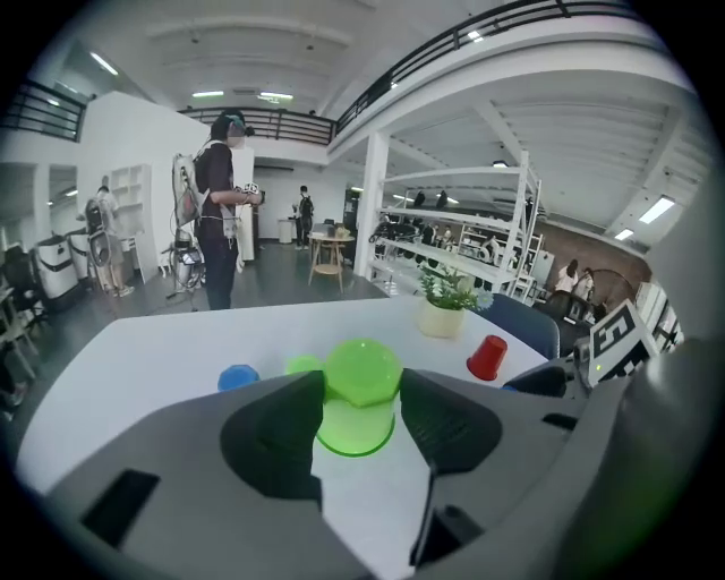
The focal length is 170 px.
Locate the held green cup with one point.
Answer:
(360, 395)

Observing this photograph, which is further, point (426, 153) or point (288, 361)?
point (426, 153)

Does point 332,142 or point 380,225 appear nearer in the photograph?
point 380,225

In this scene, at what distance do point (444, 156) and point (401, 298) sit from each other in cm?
433.1

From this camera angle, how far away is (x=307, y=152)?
3876mm

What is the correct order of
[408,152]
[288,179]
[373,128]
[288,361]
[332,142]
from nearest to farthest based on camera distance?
[288,361]
[373,128]
[408,152]
[332,142]
[288,179]

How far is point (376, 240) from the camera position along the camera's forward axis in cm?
261.6

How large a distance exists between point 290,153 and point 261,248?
265.8cm

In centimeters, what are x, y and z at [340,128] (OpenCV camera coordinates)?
(-53.2, -445.5, 386.5)

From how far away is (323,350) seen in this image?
331 millimetres

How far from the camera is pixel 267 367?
0.881 feet

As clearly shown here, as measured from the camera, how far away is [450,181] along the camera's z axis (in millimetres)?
1701

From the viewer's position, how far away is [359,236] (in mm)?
2951

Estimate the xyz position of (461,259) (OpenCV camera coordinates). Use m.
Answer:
(1.112, -0.275, 1.698)

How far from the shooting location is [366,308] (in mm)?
512

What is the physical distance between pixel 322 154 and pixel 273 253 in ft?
10.06

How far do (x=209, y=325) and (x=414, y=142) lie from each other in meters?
4.13

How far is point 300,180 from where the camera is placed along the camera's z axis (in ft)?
16.13
